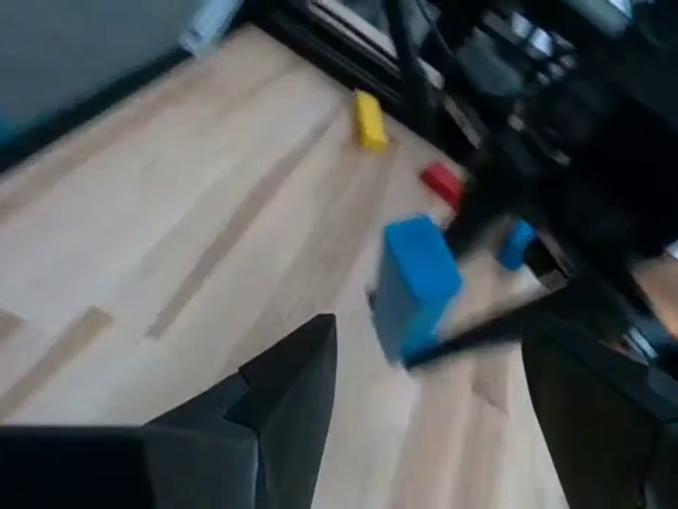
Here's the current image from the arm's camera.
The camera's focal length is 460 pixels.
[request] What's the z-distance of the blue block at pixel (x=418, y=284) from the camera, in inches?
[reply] 5.9 inches
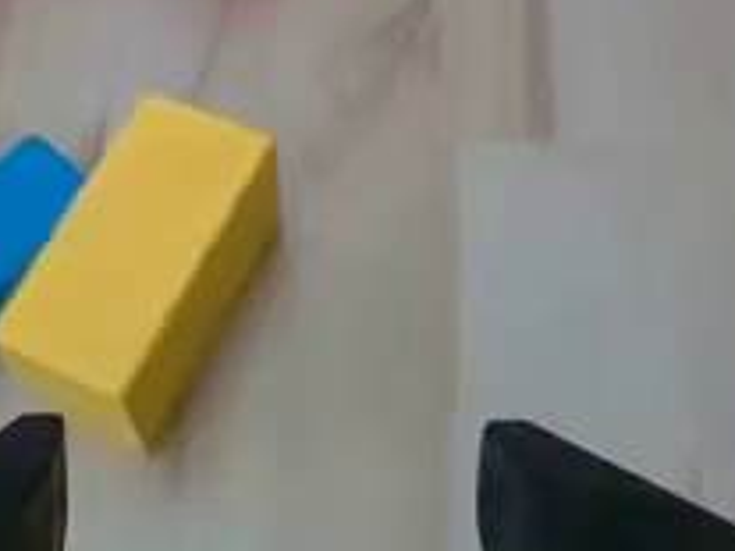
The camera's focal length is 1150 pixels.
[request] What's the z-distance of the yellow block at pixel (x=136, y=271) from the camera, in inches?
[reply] 8.4 inches
